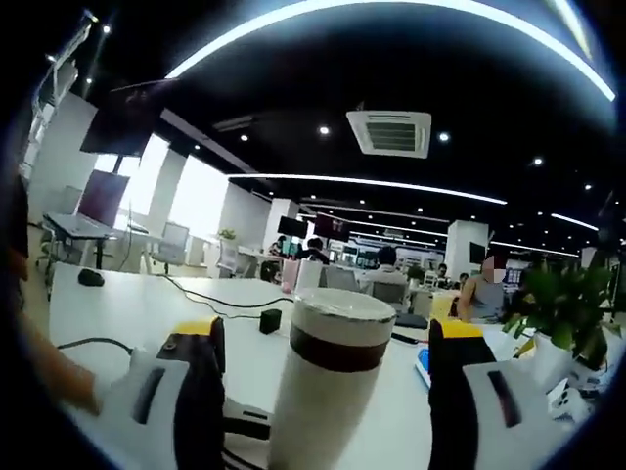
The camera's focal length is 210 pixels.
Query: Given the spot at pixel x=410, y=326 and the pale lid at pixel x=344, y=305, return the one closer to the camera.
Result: I'd say the pale lid at pixel x=344, y=305.
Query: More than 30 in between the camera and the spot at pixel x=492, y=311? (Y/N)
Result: Y
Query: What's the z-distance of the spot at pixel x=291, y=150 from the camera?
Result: Its depth is about 3.995 m.
